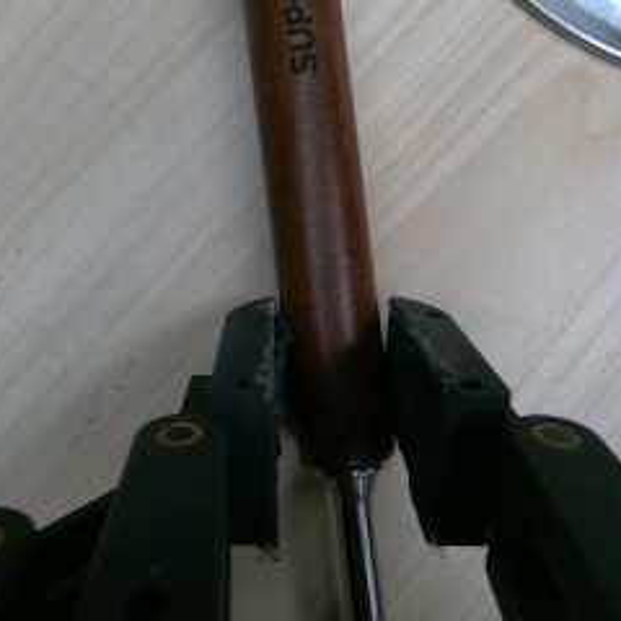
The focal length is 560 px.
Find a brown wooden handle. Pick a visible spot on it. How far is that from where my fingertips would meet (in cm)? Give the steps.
Where the fingertips would meet: pixel (332, 348), depth ≈ 11.4 cm
Brown wooden handle: pixel (324, 221), depth ≈ 8.8 cm
Ahead = object depth - fingertip depth = 8.8 - 11.4 = -2.6 cm
Right of the fingertips ≈ -0.3 cm
Down from the fingertips ≈ -2.1 cm
Distance = √(ahead² + right² + down²) = √((-2.6)² + (-0.3)² + (-2.1)²) = 3.4 cm
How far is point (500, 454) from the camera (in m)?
0.073
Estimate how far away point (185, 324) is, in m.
0.116
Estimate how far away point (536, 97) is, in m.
0.116
